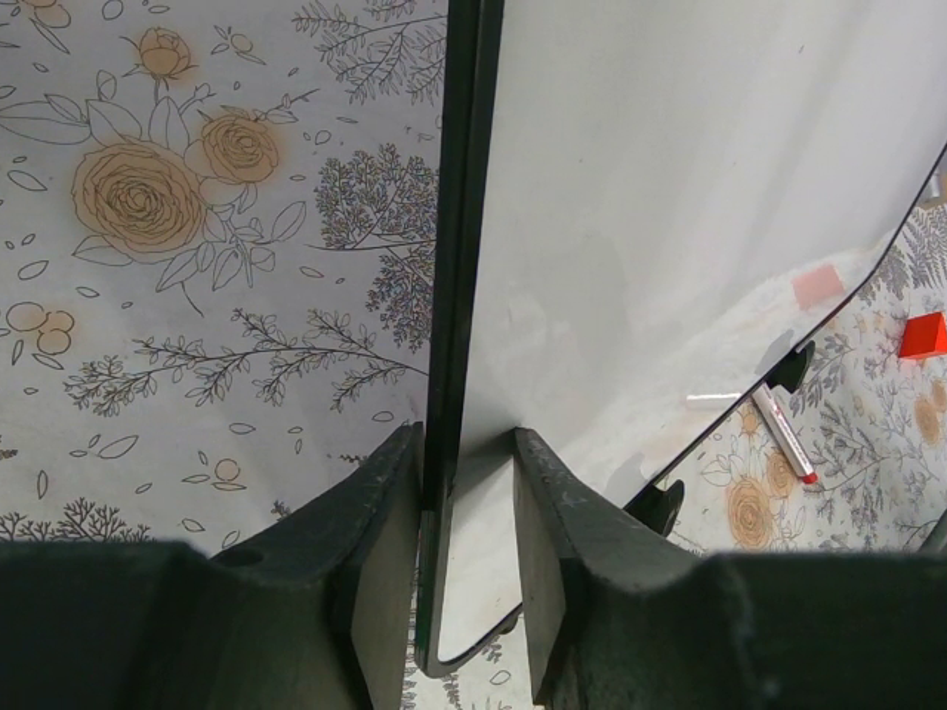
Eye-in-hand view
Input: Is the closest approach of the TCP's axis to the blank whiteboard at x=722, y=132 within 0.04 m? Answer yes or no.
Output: No.
